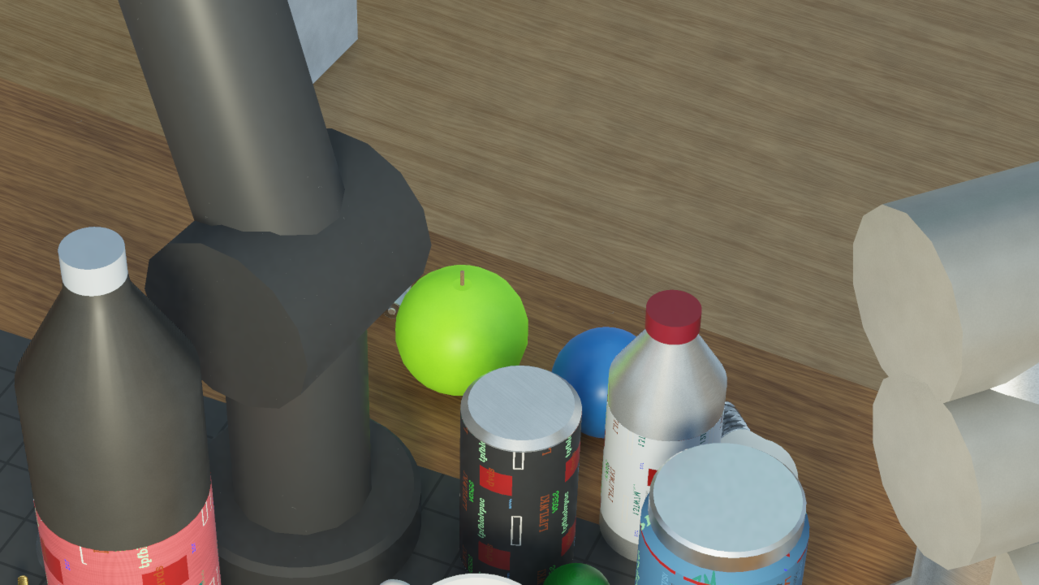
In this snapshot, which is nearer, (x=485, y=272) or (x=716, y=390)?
(x=716, y=390)

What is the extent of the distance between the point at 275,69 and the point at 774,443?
400 mm

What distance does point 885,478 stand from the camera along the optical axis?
1.170 metres

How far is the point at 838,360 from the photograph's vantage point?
2.555 m

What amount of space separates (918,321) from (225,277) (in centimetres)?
34.2

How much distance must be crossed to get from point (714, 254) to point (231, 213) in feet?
5.117

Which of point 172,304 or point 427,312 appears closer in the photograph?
point 172,304

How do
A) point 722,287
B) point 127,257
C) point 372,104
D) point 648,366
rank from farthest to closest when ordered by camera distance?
point 372,104 → point 722,287 → point 127,257 → point 648,366

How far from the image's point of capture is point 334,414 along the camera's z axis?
1.256m

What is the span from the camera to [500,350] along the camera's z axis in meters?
1.404

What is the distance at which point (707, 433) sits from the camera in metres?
1.285

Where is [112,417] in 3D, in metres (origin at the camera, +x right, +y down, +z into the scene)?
(-0.188, 0.058, 1.083)

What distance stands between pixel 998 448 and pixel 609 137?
177.9cm

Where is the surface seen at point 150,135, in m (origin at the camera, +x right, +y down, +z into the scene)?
(-0.258, -0.110, 1.634)

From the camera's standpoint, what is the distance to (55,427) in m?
1.088

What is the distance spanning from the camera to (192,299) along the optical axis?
119.5 cm

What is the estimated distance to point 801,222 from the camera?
107.47 inches
